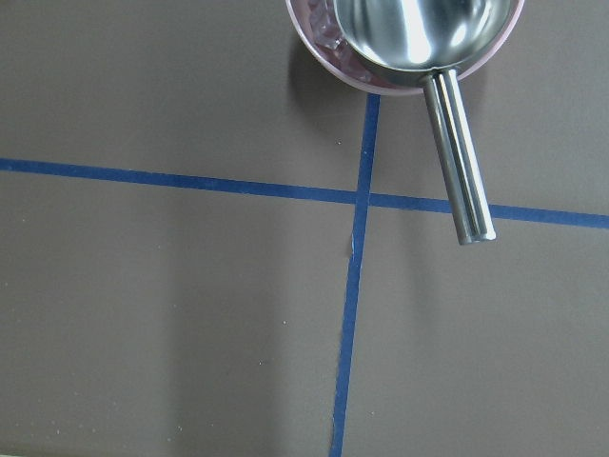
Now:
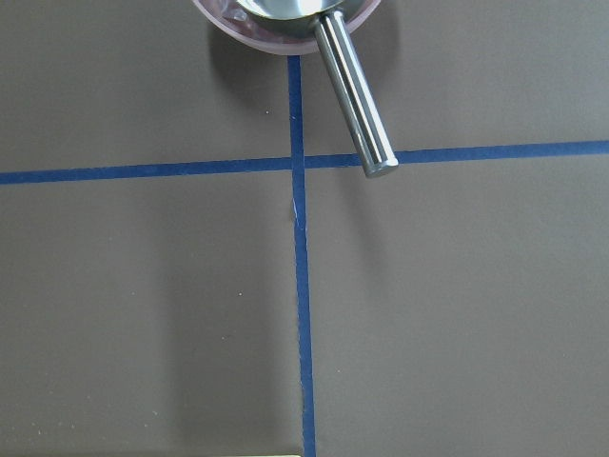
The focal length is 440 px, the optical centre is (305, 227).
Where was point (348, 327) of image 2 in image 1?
[389, 371]
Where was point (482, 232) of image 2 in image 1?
[538, 296]
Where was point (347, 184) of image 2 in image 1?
[409, 227]
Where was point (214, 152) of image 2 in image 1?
[278, 175]
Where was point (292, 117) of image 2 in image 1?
[363, 151]
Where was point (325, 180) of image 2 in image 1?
[388, 220]
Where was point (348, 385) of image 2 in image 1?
[380, 427]
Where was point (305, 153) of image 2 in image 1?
[372, 190]
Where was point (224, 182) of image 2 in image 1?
[283, 207]
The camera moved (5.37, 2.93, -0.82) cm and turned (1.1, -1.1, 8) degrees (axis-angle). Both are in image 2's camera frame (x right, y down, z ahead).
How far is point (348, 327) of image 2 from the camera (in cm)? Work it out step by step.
Match in image 1: (389, 371)
Lens distortion: small
With the camera's turn undone = (389, 371) rotated by (-1.1, 1.1, -8) degrees = (418, 367)
Shift in x = 418 - 348 = 70 px
Pixels from centre = 418 - 305 = 113 px
Depth = (focal length * move right - pixels from centre * move ahead) / shift = (440 * 5.37 - 113 * (-0.82)) / 70 = (2362.8 - (-92.66)) / 70 = 2455.46 / 70 = 35.1 cm
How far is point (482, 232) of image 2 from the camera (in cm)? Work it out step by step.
Match in image 1: (538, 296)
Lens distortion: small
With the camera's turn undone = (538, 296) rotated by (-1.1, 1.1, -8) degrees = (558, 271)
Shift in x = 558 - 482 = 76 px
Pixels from centre = 558 - 305 = 253 px
Depth = (focal length * move right - pixels from centre * move ahead) / shift = (440 * 5.37 - 253 * (-0.82)) / 76 = (2362.8 - (-207.46)) / 76 = 2570.26 / 76 = 33.8 cm
